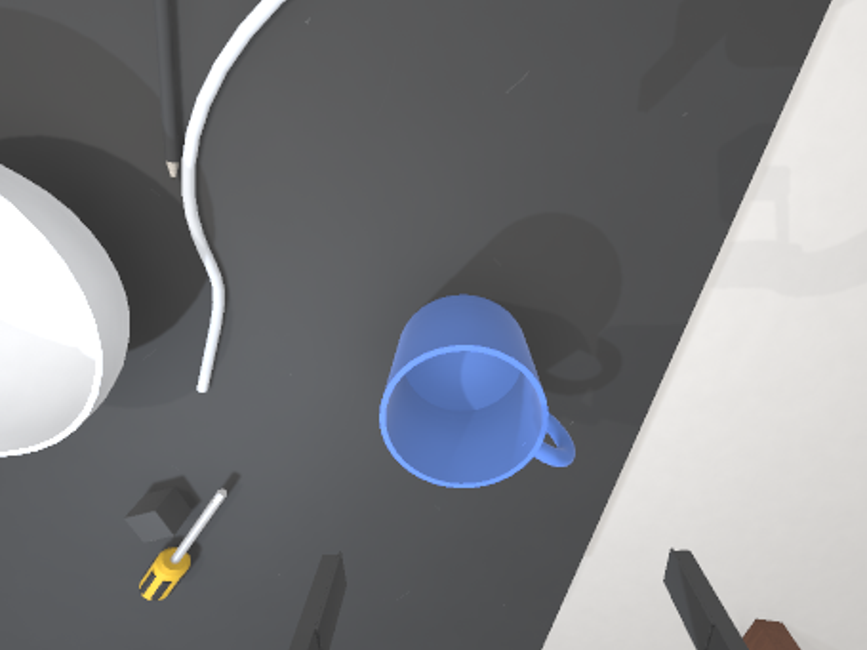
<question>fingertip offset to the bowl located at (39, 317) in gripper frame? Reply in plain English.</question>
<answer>Measured from the fingertips in the gripper frame, the bowl located at (39, 317) lies 27.0 cm left, 1.3 cm up and 17.4 cm forward.</answer>
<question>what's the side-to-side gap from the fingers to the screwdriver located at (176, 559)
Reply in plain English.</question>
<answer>For the fingers to line up with the screwdriver located at (176, 559), the hand should shift 23.1 cm left.</answer>
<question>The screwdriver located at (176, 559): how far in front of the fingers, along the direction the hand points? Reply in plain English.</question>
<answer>The forward distance from the fingertips along the approach axis to the screwdriver located at (176, 559) is 16.9 cm.</answer>
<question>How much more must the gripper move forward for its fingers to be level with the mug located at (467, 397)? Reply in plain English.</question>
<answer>The along-axis distance from the fingertips to the mug located at (467, 397) works out to 17.8 cm.</answer>
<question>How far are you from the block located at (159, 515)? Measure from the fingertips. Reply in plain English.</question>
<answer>The block located at (159, 515) is located 30.3 cm from the end effector's fingertips.</answer>
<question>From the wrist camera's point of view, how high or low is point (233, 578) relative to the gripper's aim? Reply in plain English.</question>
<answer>In the gripper frame, the vertical correction needed to align with point (233, 578) is 22.1 cm down.</answer>
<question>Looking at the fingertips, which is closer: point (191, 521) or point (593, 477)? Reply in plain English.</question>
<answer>If you compare point (191, 521) and point (593, 477), the one nearest the gripper jaws is point (593, 477).</answer>
